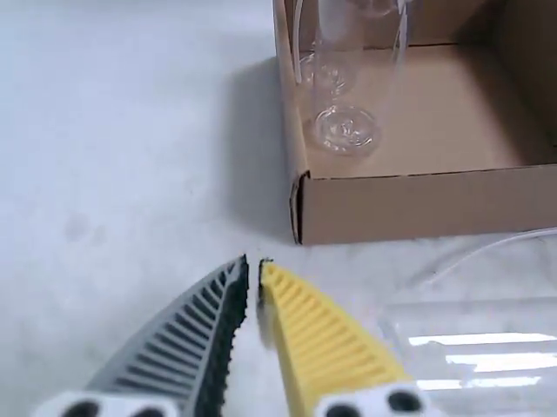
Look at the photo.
Prompt: What's the distance from my viewpoint to pixel (489, 301)? Roughly is fine.
Response: Around 174 millimetres.

Prompt: What's the distance from my viewpoint to pixel (483, 245)? Roughly is fine.
Response: Around 191 millimetres.

Prompt: What's the distance from my viewpoint to pixel (263, 154)? Roughly is fine.
Response: Around 232 millimetres.

Prompt: What's the distance from my viewpoint to pixel (48, 169)? Roughly is fine.
Response: Around 226 millimetres.

Prompt: What's the distance from my viewpoint to pixel (416, 72)? Roughly is fine.
Response: Around 268 millimetres.

Prompt: What's the distance from my viewpoint to pixel (466, 186)? Roughly is fine.
Response: Around 160 millimetres.

Prompt: Using depth, how far is pixel (483, 245) from pixel (466, 303)? Roughly is fine.
Response: Around 34 millimetres.

Prompt: Estimate the camera's range to pixel (466, 303). Roughly is fine.
Response: Around 174 millimetres.

